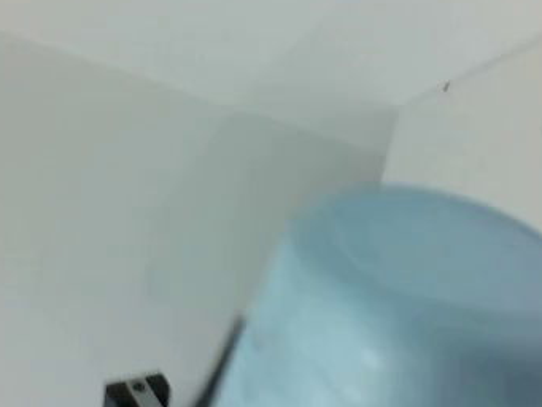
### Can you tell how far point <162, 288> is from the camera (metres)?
Looks like 1.282 metres.

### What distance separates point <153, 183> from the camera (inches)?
Roughly 50.7 inches from the viewpoint.

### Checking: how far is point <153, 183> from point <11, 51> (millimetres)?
Roughly 249 millimetres.

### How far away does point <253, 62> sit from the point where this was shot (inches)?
It's 45.2 inches away.

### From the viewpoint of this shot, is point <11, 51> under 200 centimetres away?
Yes

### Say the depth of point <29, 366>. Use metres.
Roughly 1.217 metres.

